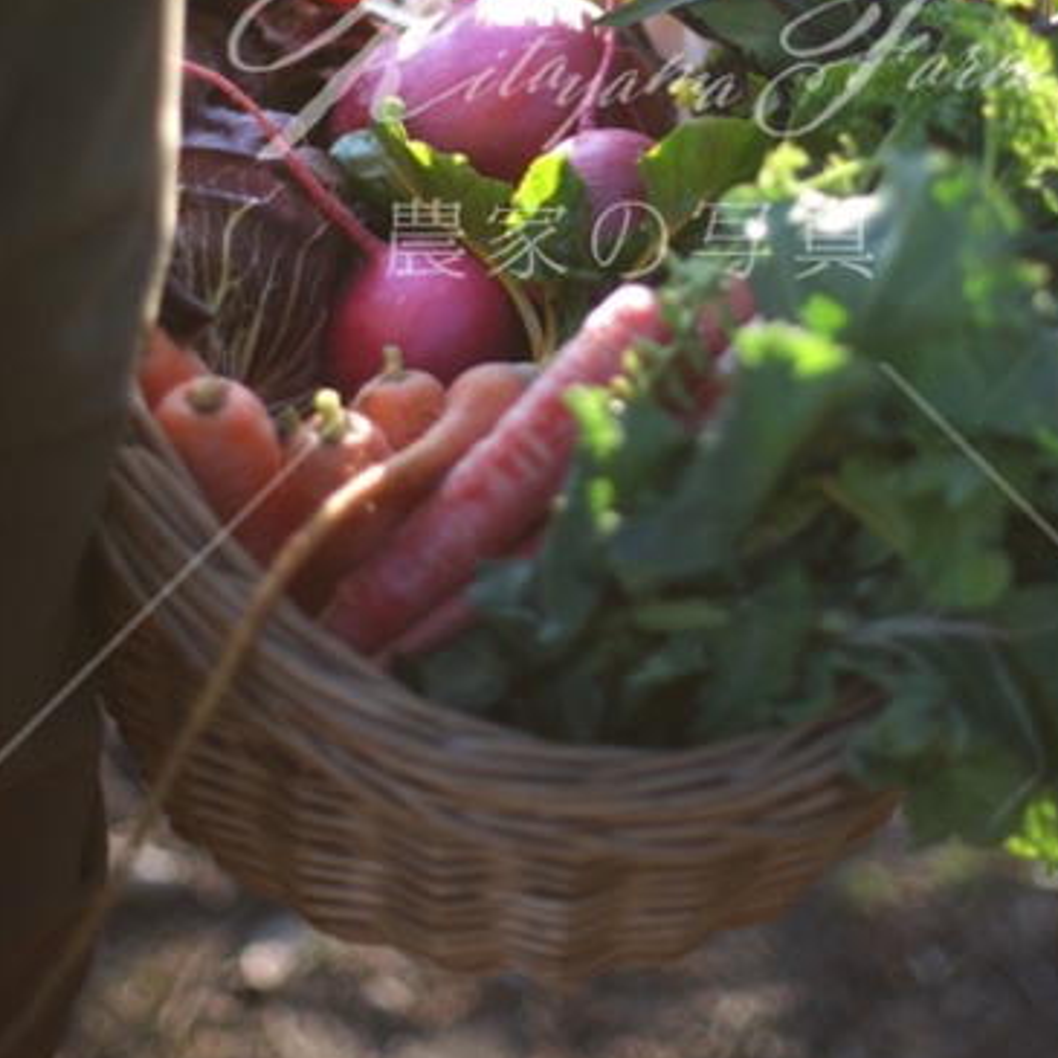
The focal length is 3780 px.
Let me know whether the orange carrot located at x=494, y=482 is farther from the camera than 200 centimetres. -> no
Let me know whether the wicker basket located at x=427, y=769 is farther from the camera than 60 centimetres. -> yes
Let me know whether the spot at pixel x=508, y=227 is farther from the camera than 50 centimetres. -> yes
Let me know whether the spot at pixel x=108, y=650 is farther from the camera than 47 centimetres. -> yes
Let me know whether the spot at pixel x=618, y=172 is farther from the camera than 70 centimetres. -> yes
